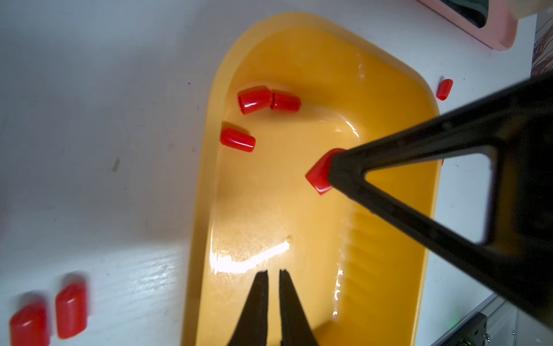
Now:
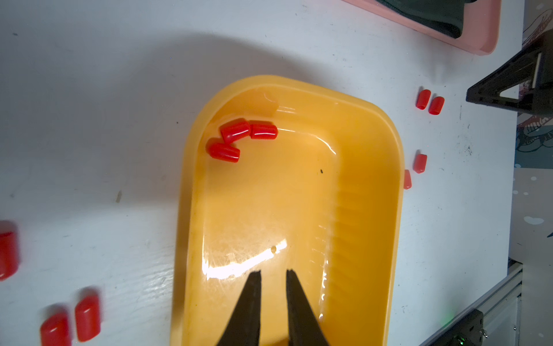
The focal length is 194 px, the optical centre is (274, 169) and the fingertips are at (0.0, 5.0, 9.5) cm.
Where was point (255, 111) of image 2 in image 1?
[279, 78]
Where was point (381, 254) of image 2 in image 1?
[411, 247]
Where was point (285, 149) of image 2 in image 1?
[306, 128]
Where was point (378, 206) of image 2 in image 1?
[409, 193]
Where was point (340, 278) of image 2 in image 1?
[358, 274]
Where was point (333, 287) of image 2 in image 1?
[349, 284]
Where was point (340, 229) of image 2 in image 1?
[360, 220]
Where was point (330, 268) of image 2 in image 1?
[347, 263]
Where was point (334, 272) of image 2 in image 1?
[352, 267]
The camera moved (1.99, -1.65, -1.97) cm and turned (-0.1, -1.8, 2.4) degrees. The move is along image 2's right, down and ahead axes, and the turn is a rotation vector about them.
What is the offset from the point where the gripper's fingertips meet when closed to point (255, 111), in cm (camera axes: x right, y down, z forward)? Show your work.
In image 1: (279, 78)
Lens distortion: small
Without the rotation = (279, 78) rotated by (0.1, 1.8, -2.4) degrees = (281, 77)
Disparity in y = 77 - 111 = -34 px
Pixels from centre = 77 - 169 = -92 px
Depth = (focal length * move down - pixels from centre * move ahead) / disparity = (194 * (-1.65) - (-92) * (-1.97)) / (-34) = (-320.1 - 181.24) / (-34) = -501.34 / (-34) = 14.7 cm
Right of the camera ~ -1.4 cm
Down from the camera ~ -4.1 cm
From the fingertips = (right, down, depth) - fingertips = (-1.4, -4.1, 14.7) - (0.0, 5.0, 9.5) = (-1.4, -9.1, 5.2) cm
Between the fingers? no
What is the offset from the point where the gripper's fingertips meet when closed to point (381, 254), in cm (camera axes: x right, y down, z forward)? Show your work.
In image 1: (411, 247)
Lens distortion: small
Without the rotation = (411, 247) rotated by (0.1, 1.8, -2.4) degrees = (423, 242)
Disparity in x = 423 - 381 = 42 px
Pixels from centre = 423 - 274 = 149 px
Depth = (focal length * move right - pixels from centre * move ahead) / disparity = (194 * 1.99 - 149 * (-1.97)) / 42 = (386.06 - (-293.53)) / 42 = 679.59 / 42 = 16.2 cm
Right of the camera ~ 9.0 cm
Down from the camera ~ 6.7 cm
From the fingertips = (right, down, depth) - fingertips = (9.0, 6.7, 16.2) - (0.0, 5.0, 9.5) = (9.0, 1.7, 6.7) cm
Between the fingers? no
